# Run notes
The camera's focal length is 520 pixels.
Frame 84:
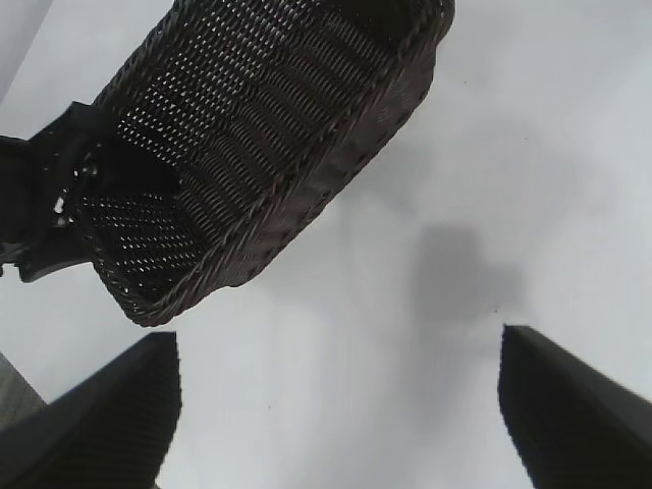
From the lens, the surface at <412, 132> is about 38.3 centimeters away.
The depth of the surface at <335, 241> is 38.2 centimeters.
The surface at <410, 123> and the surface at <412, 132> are 0.8 centimeters apart.
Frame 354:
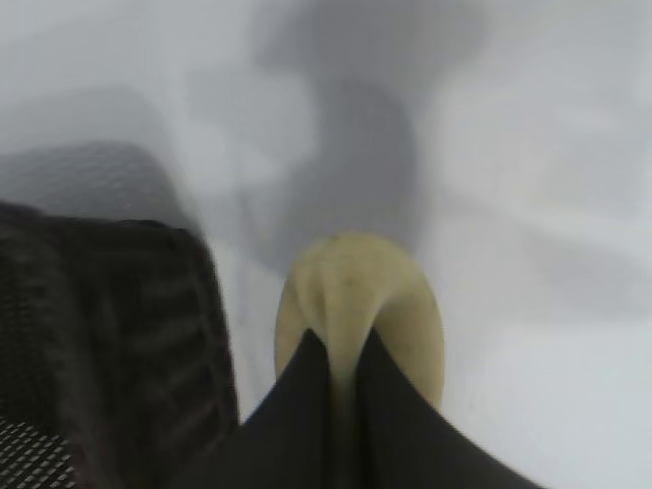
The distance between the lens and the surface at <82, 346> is 18.7 centimeters.
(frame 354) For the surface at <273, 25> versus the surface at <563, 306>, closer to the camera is the surface at <563, 306>.
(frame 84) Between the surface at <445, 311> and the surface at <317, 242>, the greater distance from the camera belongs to the surface at <317, 242>.
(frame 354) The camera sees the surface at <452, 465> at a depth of 6.8 centimeters.
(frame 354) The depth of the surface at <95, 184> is 28.6 centimeters.
